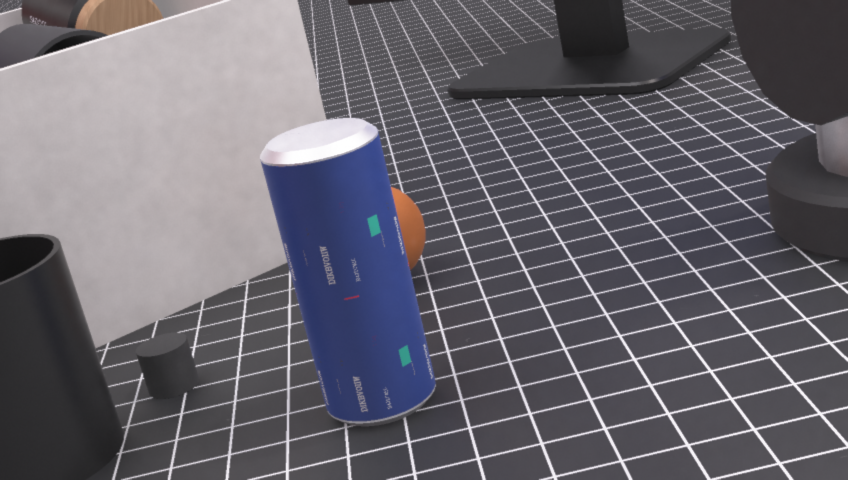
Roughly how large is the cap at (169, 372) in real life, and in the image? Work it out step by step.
Physical size ~ 3.4 cm
Edges: (158, 335), (177, 395)
Size in pixels = sqrt((177 - 158)**2 + (395 - 335)**2) = 63 px
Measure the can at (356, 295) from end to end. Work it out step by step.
Physical size ~ 13.9 cm
Edges: (313, 123), (388, 422)
Size in pixels = sqrt((388 - 313)**2 + (422 - 123)**2) = 308 px
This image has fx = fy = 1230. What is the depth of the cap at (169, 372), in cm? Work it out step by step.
Distance = focal length * physical size / size in pixels = 1230 * 3.4 / 63 = 66.4 cm
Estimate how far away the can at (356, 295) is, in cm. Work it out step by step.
Distance = focal length * physical size / size in pixels = 1230 * 13.9 / 308 = 55.5 cm
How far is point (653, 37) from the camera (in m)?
1.126
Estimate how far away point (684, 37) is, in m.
1.101
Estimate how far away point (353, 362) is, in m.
0.546
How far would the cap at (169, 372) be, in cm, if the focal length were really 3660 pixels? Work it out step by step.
Distance = focal length * physical size / size in pixels = 3660 * 3.4 / 63 = 197.5 cm
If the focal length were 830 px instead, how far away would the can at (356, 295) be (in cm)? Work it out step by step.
Distance = focal length * physical size / size in pixels = 830 * 13.9 / 308 = 37.5 cm
